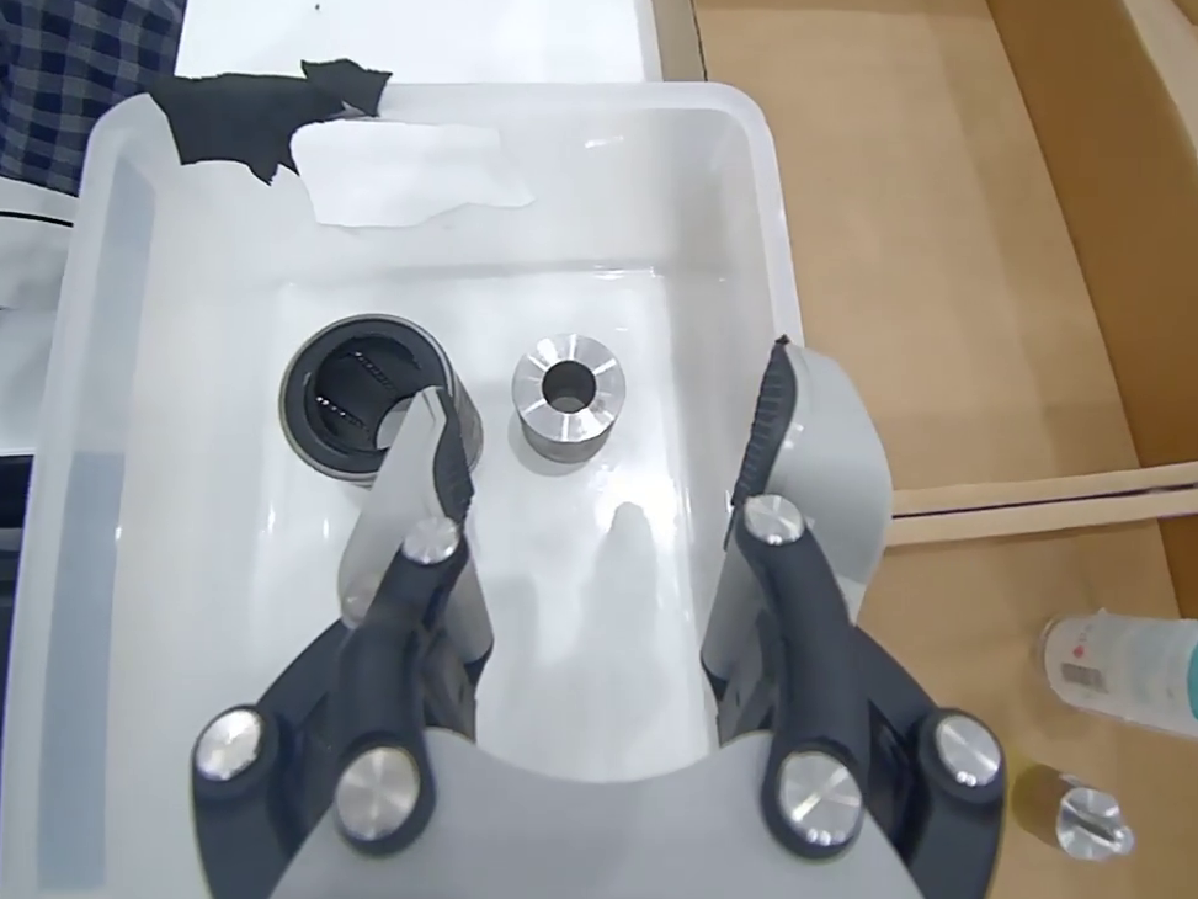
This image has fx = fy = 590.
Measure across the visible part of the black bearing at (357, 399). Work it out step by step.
Real size ≈ 5.3 cm
Edges: (279, 416), (457, 379)
Size in pixels = √((457 − 279)² + (416 − 379)²) = 182 px
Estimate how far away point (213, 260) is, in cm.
22.0
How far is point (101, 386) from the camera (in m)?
0.150
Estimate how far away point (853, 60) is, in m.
0.312
